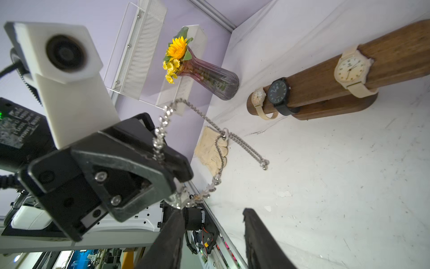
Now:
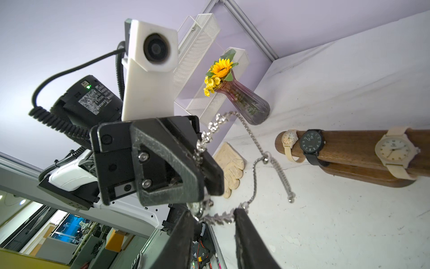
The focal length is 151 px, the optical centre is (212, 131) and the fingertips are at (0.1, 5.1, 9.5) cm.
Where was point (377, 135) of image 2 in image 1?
[333, 62]
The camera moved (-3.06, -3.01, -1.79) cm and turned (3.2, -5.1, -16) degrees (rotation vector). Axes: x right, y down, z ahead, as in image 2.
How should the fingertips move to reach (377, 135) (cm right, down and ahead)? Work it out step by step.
Same point in image 1: (333, 62)
Lens distortion: small, but non-square pixels can throw off triangulation
Depth by eye ≈ 20.8 cm
Right of the camera = (x - centre x) × depth / focal length = (377 - 212) × 20.8 / 151 = 22.7 cm
Down from the camera = (y - centre y) × depth / focal length = (135 - 131) × 20.8 / 151 = 0.6 cm
Offset = (right, down, depth) - fingertips = (22.7, 0.6, 20.8) - (0.1, 5.1, 9.5) = (22.6, -4.5, 11.3) cm
Between the fingers? no
